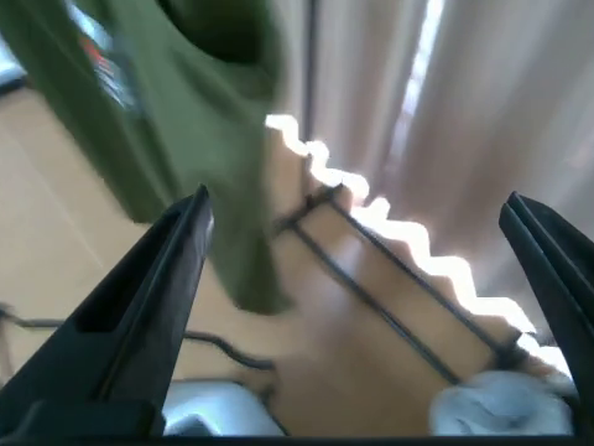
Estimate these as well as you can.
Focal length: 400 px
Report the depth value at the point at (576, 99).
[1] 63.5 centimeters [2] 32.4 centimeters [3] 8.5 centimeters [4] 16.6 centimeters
1
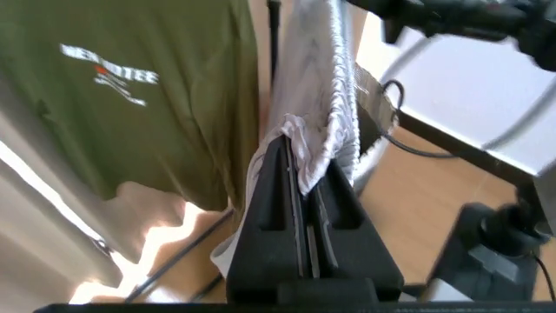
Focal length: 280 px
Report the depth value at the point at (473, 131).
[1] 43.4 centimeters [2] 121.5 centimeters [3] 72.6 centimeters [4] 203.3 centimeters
2
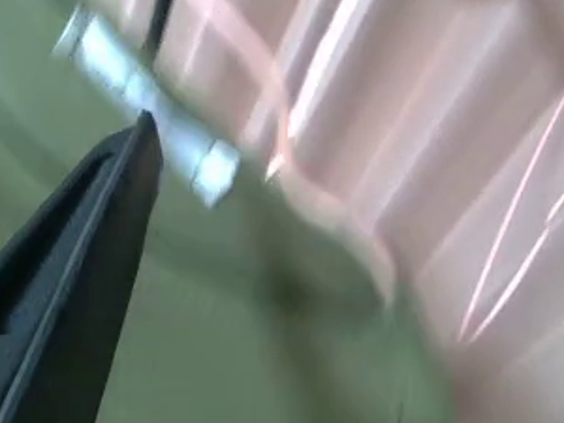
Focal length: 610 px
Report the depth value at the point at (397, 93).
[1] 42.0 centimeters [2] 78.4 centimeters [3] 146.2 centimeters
2
